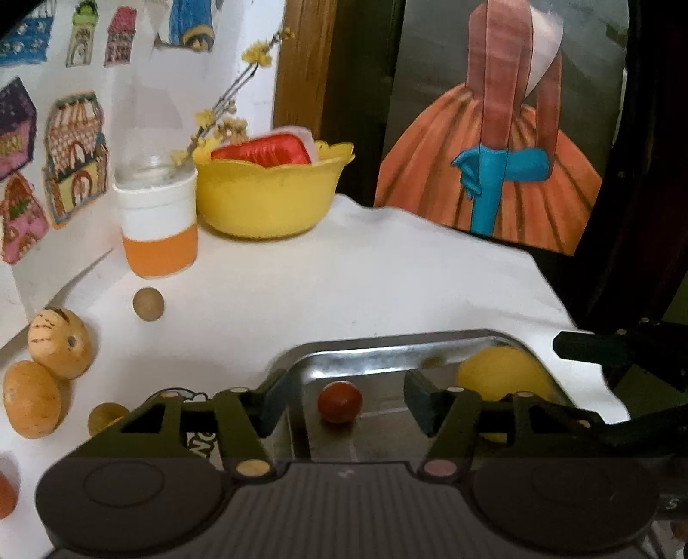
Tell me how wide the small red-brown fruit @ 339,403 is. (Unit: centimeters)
2.6 cm
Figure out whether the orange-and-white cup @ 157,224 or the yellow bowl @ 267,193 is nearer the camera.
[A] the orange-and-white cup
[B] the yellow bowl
A
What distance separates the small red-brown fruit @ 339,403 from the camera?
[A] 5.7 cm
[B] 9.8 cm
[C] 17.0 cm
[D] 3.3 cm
C
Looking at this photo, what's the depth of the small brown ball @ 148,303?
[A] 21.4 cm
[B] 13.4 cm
A
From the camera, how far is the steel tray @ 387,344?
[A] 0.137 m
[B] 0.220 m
B
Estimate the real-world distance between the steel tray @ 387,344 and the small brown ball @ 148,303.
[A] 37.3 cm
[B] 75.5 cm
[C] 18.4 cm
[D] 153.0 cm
C
